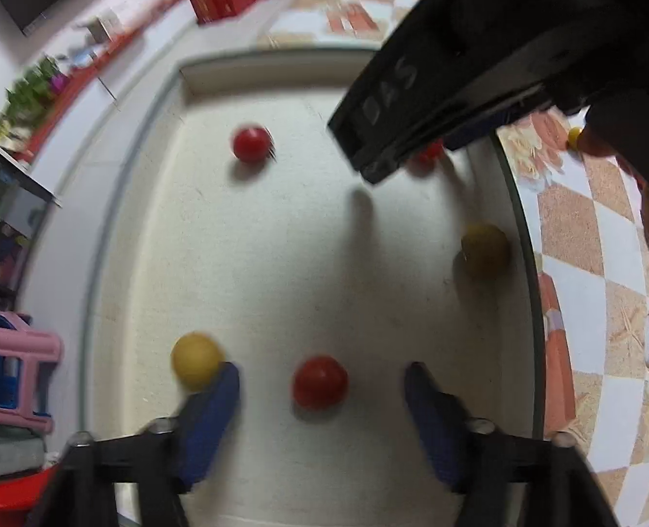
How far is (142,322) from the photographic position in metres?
0.14

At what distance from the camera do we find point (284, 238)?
148mm

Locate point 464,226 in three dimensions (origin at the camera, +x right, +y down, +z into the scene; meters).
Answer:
(0.076, -0.021, 0.150)

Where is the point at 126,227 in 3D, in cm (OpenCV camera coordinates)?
(-11.6, -2.3, 14.7)

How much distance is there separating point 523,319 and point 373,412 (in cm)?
8.0

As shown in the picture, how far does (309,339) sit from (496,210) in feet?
0.38

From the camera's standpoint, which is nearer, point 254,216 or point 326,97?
point 254,216

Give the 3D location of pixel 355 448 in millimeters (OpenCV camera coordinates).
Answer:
(14, 82, 114)

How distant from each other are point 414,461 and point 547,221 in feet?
0.53

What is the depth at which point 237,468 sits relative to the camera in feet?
0.37

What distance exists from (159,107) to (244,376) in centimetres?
18.4

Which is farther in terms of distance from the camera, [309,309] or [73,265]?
[73,265]

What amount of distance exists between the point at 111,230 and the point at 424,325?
170 mm

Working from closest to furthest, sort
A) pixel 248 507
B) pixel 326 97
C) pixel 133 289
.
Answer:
1. pixel 248 507
2. pixel 133 289
3. pixel 326 97

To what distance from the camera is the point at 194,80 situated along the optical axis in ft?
0.62

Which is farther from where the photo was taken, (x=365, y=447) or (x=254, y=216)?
(x=254, y=216)

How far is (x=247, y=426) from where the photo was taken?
0.12m

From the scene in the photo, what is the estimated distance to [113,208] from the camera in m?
0.13

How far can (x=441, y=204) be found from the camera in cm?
15.4

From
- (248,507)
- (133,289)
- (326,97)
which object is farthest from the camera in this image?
(326,97)

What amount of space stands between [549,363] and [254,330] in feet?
0.52

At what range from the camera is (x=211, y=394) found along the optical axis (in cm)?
9.1

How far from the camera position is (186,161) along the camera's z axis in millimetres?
172
